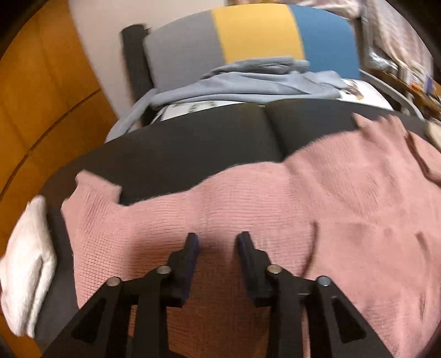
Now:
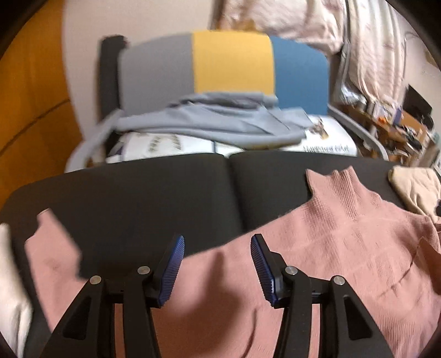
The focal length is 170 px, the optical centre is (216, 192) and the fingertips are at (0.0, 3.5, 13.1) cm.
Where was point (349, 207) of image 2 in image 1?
[398, 145]
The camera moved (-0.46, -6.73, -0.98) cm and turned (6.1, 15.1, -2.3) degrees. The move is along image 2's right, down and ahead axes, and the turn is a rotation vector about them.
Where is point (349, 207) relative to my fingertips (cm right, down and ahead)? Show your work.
Match in image 1: (398, 145)
Lens distortion: too large to triangulate
Estimated depth ≈ 20.7 cm
Right of the camera ≈ 20.9 cm
Down from the camera ≈ 2.3 cm
From the fingertips = (right, down, depth) - fingertips = (20.9, 2.3, 20.7) - (0.0, 3.5, 13.1) = (20.9, -1.2, 7.6) cm
Between the fingers? no
